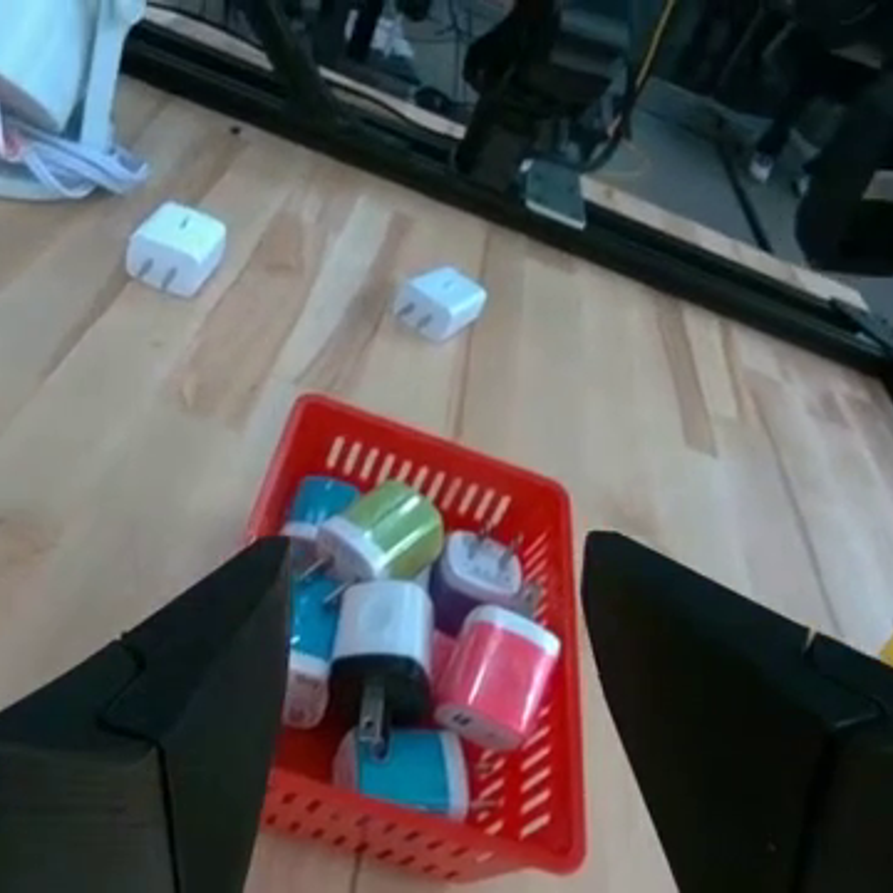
Prompt: How far does the white plug at pixel x=177, y=239 sit from the gripper fingertips? Roughly is fine.
Response: It measures 35 cm.

Prompt: From the tips of the fingers, how far is it to the red tray at pixel x=348, y=445? Roughly is fine.
Response: Close to 21 cm.

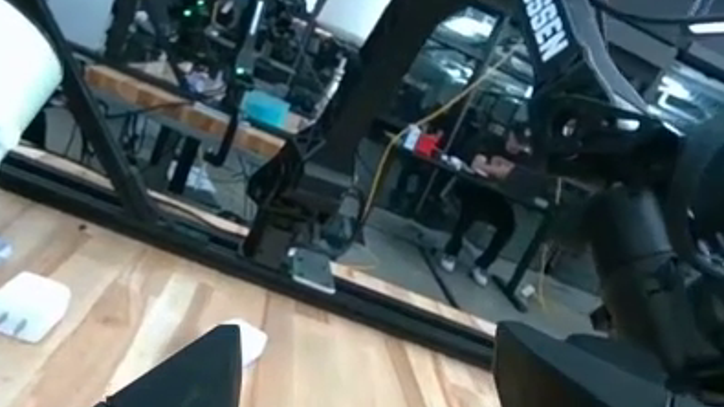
Prompt: How far does the white charger at pixel x=28, y=303 sit from the gripper fingertips? Roughly is fine.
Response: It measures 36 cm.

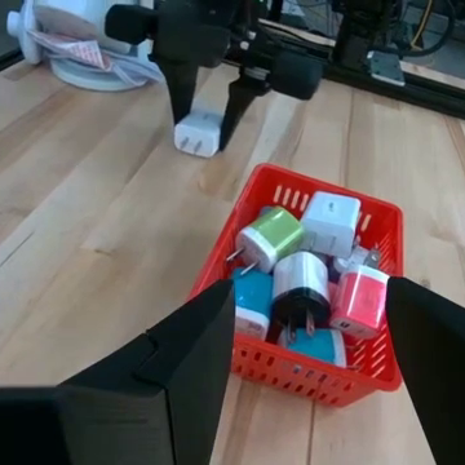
Prompt: How far does the red tray at pixel x=266, y=363 sit from the gripper fingertips? Roughly is fine.
Response: It measures 13 cm.

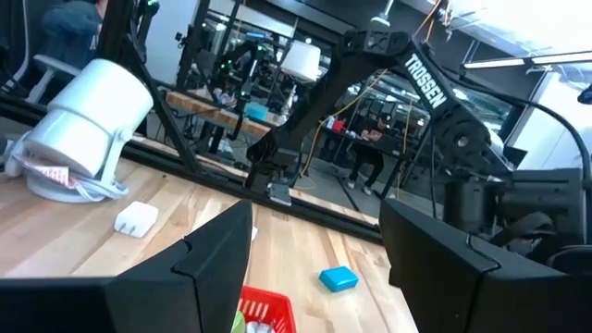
Prompt: How far does the white charger at pixel x=136, y=218 sit from the gripper fingertips? Roughly is fine.
Response: It measures 37 cm.

